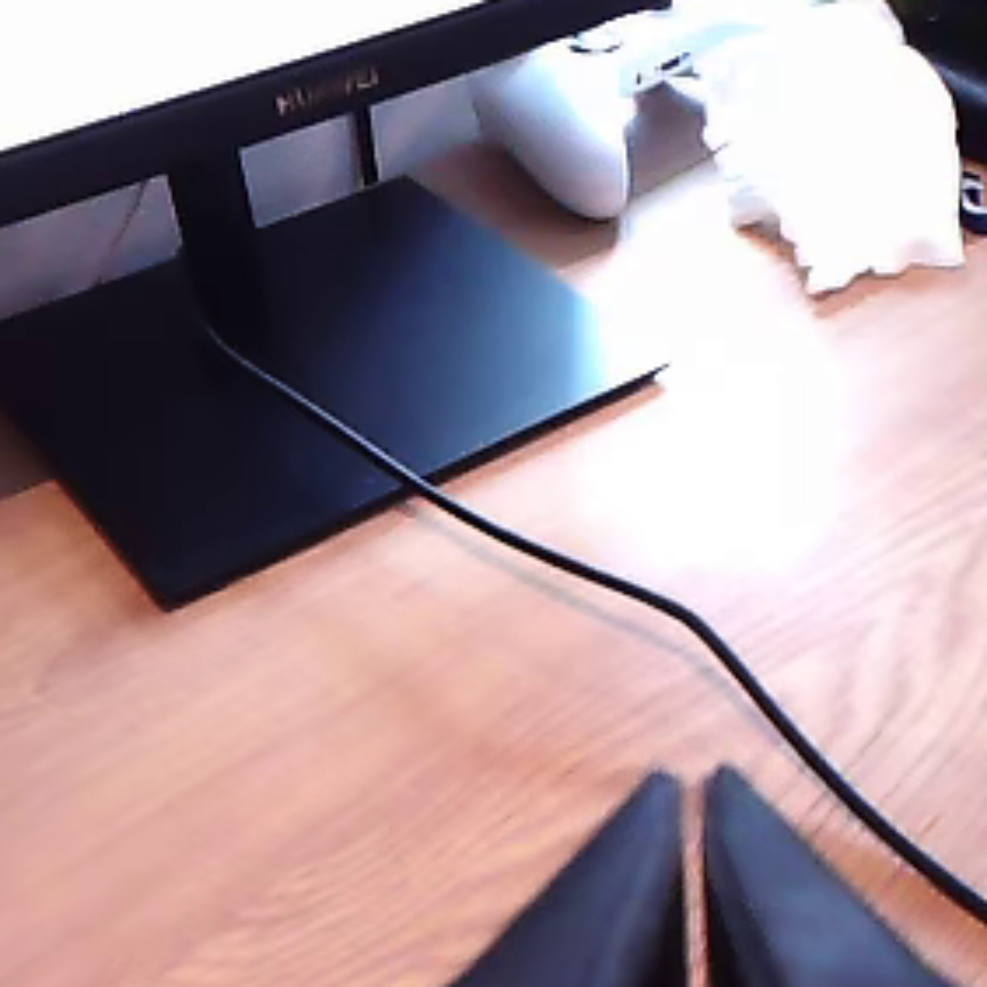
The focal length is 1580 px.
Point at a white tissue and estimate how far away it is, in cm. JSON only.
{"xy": [827, 117], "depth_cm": 58.2}
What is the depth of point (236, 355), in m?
0.532
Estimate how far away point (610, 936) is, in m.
0.100
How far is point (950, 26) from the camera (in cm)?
69.5
